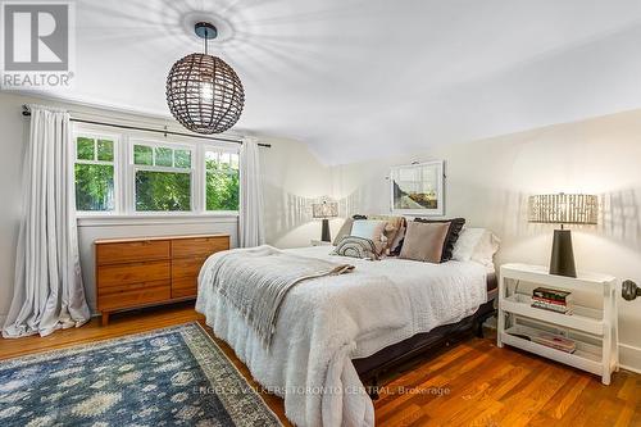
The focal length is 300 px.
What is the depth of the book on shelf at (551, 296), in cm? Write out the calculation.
Edges: (532, 290), (568, 296)
True size ~ 27.8 cm
Size in pixels = sqrt((568 - 532)**2 + (296 - 290)**2) = 36 px
Distance = focal length * true size / size in pixels = 300 * 27.8 / 36 = 231.7 cm
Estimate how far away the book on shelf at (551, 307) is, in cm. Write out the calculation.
Edges: (531, 303), (571, 311)
True size ~ 30.6 cm
Size in pixels = sqrt((571 - 531)**2 + (311 - 303)**2) = 41 px
Distance = focal length * true size / size in pixels = 300 * 30.6 / 41 = 223.9 cm
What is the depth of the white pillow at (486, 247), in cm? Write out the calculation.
Edges: (490, 230), (480, 263)
True size ~ 31.1 cm
Size in pixels = sqrt((490 - 480)**2 + (263 - 230)**2) = 34 px
Distance = focal length * true size / size in pixels = 300 * 31.1 / 34 = 274.4 cm
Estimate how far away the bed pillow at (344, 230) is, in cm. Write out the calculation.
Edges: (351, 217), (335, 246)
True size ~ 38.2 cm
Size in pixels = sqrt((351 - 335)**2 + (246 - 217)**2) = 33 px
Distance = focal length * true size / size in pixels = 300 * 38.2 / 33 = 347.3 cm
